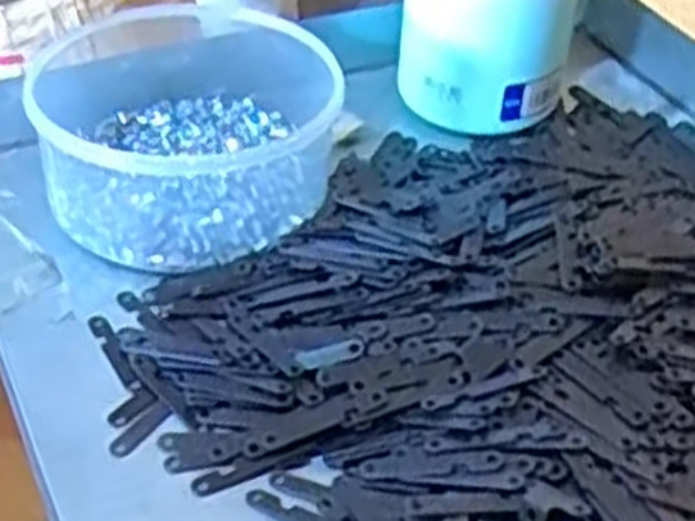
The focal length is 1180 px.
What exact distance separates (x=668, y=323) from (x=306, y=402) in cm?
15.2

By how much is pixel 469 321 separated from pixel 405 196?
10.1cm

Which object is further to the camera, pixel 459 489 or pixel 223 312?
pixel 223 312

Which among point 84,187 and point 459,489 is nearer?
point 459,489

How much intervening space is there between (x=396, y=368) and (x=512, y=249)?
9.7 centimetres

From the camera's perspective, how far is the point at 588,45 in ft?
2.459

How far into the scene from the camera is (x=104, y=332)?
50.9cm

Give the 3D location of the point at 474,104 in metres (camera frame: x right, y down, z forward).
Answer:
(0.067, -0.083, 0.642)

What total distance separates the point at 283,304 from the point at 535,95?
0.687ft

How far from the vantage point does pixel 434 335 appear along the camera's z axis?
49.7 cm

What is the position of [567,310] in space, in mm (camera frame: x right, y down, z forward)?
(92, 21, 505)

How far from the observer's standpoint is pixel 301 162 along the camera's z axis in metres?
0.599

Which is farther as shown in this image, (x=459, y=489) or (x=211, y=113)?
(x=211, y=113)

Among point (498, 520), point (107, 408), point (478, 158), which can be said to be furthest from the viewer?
point (478, 158)

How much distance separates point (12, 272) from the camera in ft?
1.773

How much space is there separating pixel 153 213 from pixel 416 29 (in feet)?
0.609

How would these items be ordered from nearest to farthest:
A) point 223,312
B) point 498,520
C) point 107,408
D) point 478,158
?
point 498,520 < point 107,408 < point 223,312 < point 478,158

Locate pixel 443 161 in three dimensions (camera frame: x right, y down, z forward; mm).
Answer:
(50, -52, 623)

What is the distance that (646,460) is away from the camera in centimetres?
43.9

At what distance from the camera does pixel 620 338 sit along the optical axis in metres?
0.490

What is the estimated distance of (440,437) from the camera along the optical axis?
44.9cm

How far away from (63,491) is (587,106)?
0.381 metres

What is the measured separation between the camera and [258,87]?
0.660 m
